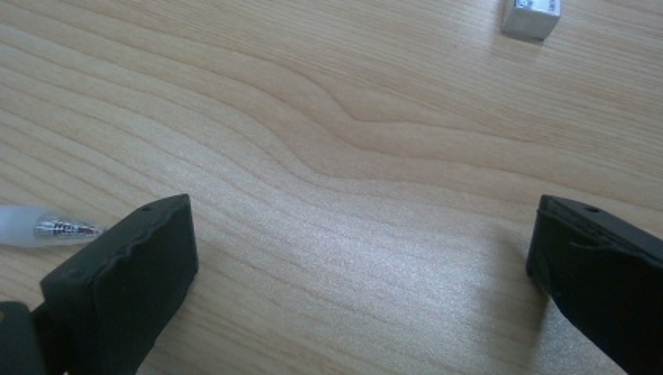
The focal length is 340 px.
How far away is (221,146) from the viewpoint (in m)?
0.115

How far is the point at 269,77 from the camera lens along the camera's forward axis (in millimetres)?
128

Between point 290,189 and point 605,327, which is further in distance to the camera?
point 290,189

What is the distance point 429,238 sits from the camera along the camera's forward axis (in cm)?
10.0

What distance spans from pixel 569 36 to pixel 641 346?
4.95 inches

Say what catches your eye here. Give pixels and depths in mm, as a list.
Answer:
- pale pen (47, 228): 93 mm
- small white block (530, 17): 131 mm

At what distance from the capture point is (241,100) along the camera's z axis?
0.123 m

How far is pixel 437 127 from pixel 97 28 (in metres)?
0.144

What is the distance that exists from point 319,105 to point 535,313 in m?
0.092

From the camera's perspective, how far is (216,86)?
12.7 cm

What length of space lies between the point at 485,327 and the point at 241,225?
0.073 metres

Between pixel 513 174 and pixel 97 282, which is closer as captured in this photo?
pixel 97 282

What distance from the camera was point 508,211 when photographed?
0.104m

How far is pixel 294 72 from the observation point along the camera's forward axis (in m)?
0.129

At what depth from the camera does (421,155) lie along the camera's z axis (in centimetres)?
11.3

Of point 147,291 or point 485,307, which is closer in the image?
point 147,291

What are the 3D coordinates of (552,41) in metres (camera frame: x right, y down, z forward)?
(0.090, -0.059, 0.136)

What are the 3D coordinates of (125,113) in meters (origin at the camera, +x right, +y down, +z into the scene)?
(-0.074, -0.026, 0.121)
